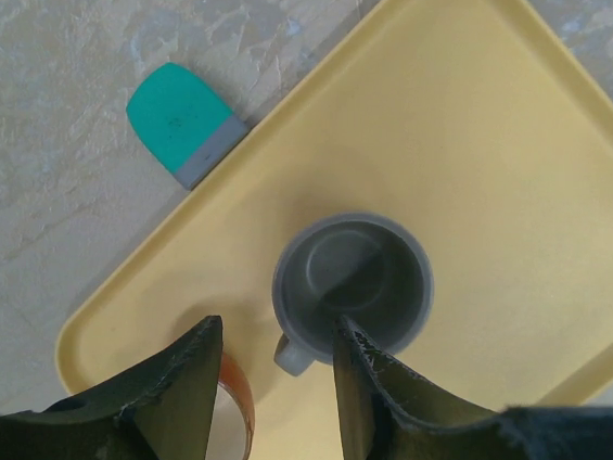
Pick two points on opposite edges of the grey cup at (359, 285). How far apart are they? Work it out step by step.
Real size ≈ 6.6 cm
Endpoints: (273, 305), (430, 269)
Size in the image = √((430 − 273)² + (305 − 269)²) = 161 px
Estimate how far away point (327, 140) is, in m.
0.216
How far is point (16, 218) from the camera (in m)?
0.235
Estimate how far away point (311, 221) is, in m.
0.223
